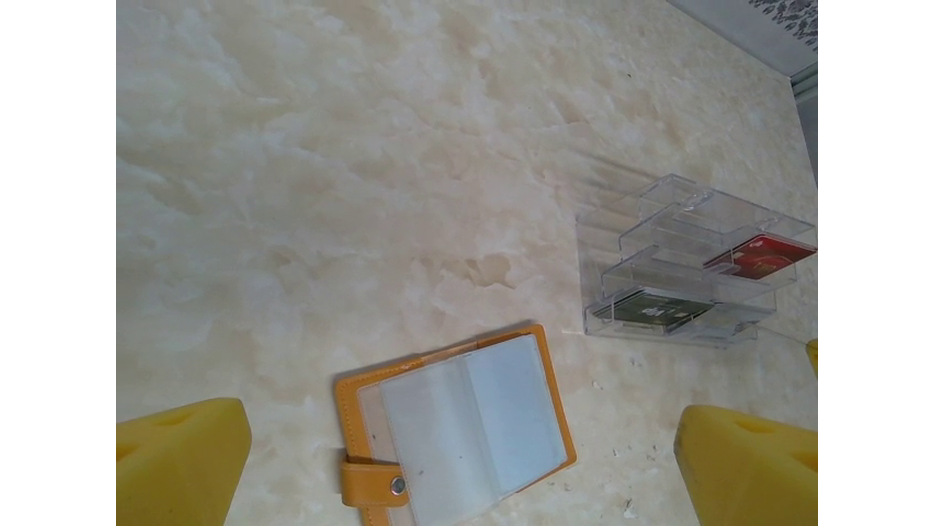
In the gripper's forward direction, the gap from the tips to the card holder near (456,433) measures 5.0 inches.
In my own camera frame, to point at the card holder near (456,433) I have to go down.
